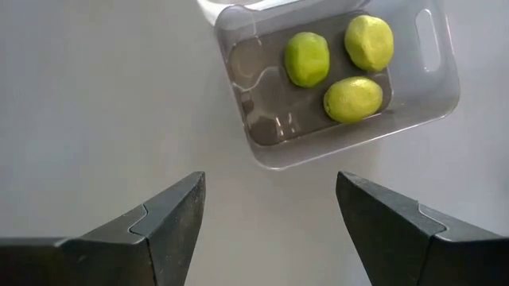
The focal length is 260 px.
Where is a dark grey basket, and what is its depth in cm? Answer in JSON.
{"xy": [413, 104], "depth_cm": 26.5}
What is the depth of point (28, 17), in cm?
26.0
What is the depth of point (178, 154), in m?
0.289
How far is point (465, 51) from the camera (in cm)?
31.6
